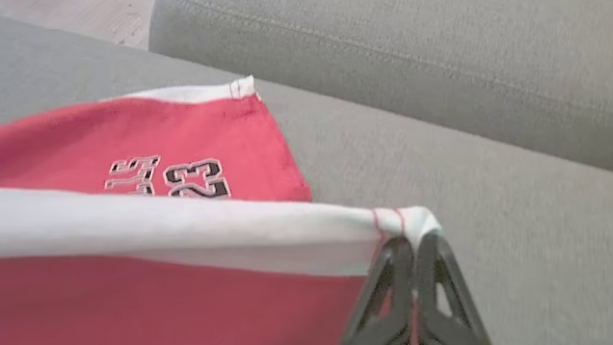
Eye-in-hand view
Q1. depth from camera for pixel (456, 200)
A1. ~12.1 in

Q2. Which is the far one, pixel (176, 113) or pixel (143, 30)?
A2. pixel (143, 30)

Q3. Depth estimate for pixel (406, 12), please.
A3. ~19.4 in

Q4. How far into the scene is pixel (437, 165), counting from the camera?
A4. ~13.1 in

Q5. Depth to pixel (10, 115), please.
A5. ~14.3 in

